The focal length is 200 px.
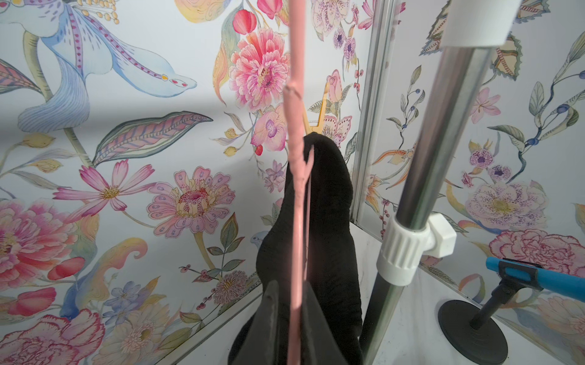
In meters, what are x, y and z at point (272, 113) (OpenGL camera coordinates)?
(-0.033, 0.119, -0.406)

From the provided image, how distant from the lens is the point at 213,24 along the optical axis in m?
0.290

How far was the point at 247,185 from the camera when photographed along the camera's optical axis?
17.17 inches

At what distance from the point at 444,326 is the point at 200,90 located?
0.648m

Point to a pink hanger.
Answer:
(296, 126)

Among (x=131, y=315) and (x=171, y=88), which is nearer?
(x=171, y=88)

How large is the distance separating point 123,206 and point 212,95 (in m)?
0.204

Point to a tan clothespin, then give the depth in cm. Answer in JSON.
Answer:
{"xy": [321, 123], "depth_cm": 50.2}

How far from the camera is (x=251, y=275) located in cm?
54.8

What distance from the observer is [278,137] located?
0.438m

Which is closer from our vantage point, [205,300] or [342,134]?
[205,300]

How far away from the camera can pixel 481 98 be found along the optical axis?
0.405m

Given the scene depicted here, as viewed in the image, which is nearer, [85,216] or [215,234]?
[85,216]

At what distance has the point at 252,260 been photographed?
1.745 ft

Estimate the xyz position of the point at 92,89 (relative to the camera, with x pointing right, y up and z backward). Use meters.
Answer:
(-0.230, 0.097, -0.239)

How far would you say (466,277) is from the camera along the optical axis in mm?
535

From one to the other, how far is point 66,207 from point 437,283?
0.753 meters

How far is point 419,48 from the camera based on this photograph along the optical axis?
45.5 cm

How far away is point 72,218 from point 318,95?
1.514 feet
